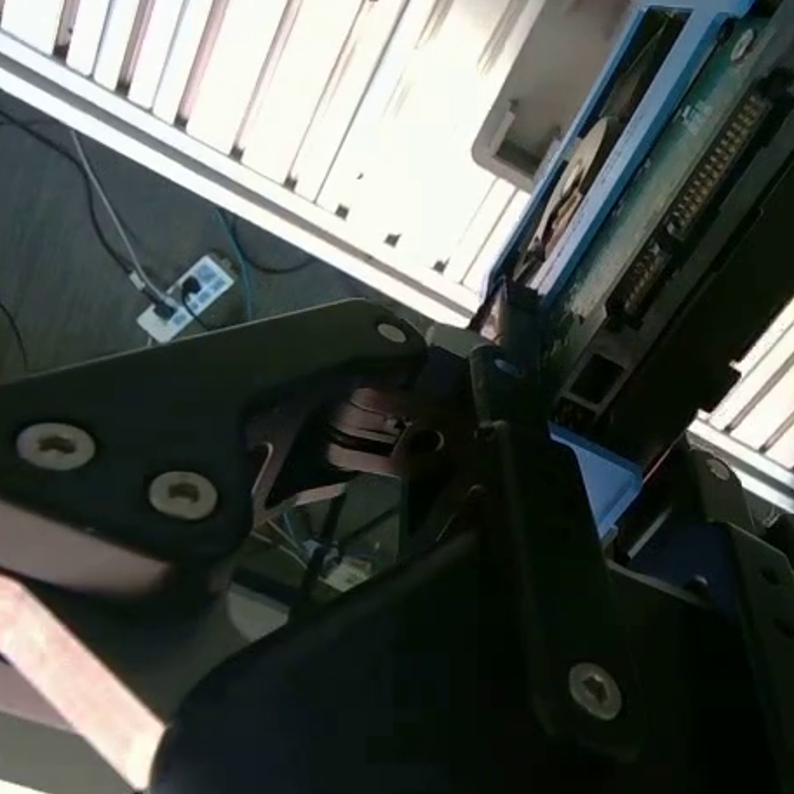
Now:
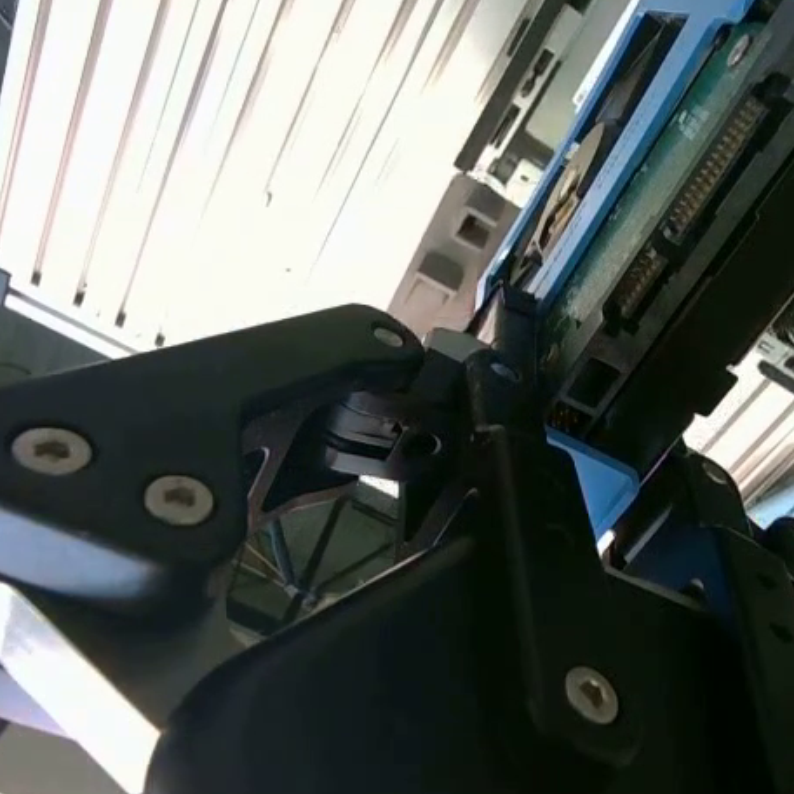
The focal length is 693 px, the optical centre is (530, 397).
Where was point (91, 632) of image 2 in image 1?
on the gripper
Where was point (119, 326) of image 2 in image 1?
[123, 97]
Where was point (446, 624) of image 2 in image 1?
on the gripper
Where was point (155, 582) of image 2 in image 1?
on the gripper
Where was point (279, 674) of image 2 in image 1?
on the gripper
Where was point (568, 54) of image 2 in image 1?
out of view
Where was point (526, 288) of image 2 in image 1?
moved
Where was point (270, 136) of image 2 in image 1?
out of view
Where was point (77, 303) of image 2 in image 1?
[60, 59]
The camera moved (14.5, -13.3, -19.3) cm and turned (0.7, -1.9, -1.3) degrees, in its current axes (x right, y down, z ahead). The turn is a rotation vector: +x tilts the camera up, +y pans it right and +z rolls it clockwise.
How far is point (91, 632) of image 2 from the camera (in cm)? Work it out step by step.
Match in image 1: it moves with the camera, so can't triangulate
Depth by eye ≈ 6.4 cm
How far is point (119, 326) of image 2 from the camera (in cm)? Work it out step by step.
Match in image 1: (123, 97)
Lens distortion: small
Corrected for the turn = (123, 97) rotated by (-0.7, 1.9, 1.3) degrees = (162, 104)
Disparity in y = 104 - 326 = -222 px
Pixels from centre = 104 - 397 = -293 px
Depth = (focal length × move down - pixels from centre × move ahead) / disparity = (693 × (-13.3) - (-293) × (-19.3)) / (-222) = (-9216.9 - 5654.9) / (-222) = -14871.8 / (-222) = 67.0 cm
